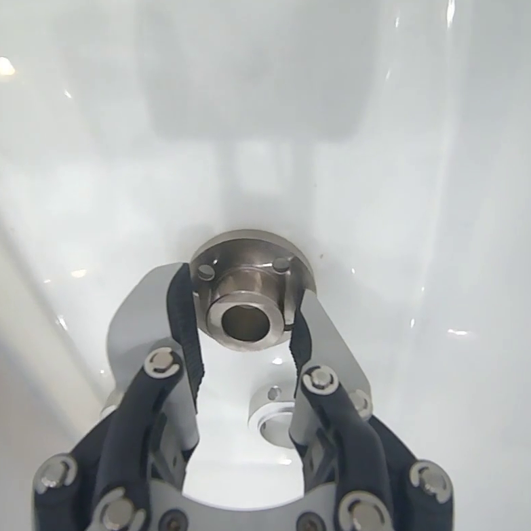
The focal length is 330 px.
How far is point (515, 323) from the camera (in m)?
0.139
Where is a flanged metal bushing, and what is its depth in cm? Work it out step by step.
Pixel: (252, 275)
Edge pixels: (244, 230), (263, 348)
Size in pixels = √((263 − 244)² + (348 − 230)²) = 120 px
Real size ≈ 4.7 cm
Distance = focal length × real size ÷ size in pixels = 330 × 4.7 ÷ 120 = 12.9 cm
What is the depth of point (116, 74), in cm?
10.0
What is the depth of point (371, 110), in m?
0.099
